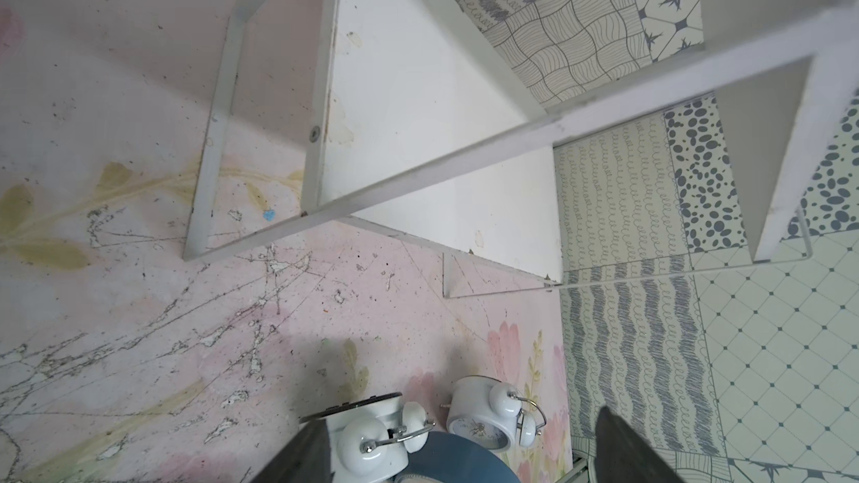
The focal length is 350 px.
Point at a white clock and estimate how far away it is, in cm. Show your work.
Position in the image: (487, 415)
Edge pixels: (453, 396), (539, 434)
Size in pixels = sqrt((539 - 453)^2 + (434 - 396)^2) = 94 px
Actual size: about 10.6 cm
Distance = focal length * actual size / size in pixels = 350 * 10.6 / 94 = 39.5 cm
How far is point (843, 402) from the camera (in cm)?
54.7
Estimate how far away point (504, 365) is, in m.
0.56
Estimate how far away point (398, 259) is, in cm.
40.9
